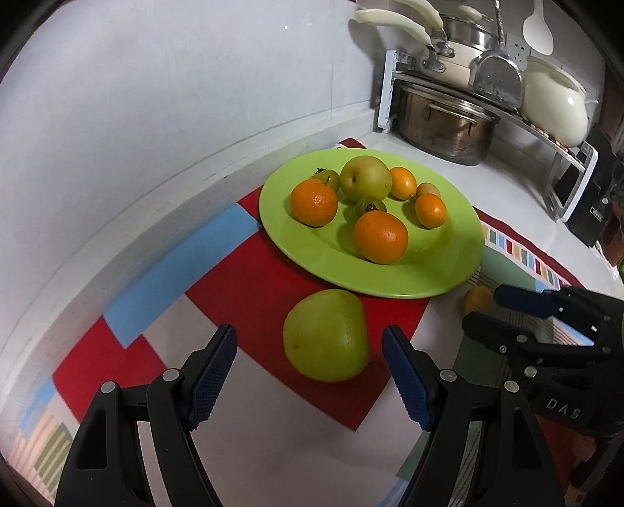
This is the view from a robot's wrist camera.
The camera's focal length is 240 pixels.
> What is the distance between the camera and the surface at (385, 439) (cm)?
I'd estimate 10.5 cm.
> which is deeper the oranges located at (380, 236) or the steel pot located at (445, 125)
the steel pot
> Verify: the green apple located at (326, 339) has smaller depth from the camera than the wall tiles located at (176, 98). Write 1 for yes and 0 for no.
1
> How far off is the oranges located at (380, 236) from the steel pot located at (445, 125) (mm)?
Around 292 mm, point to point.
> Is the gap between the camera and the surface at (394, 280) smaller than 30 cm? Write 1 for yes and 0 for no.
1
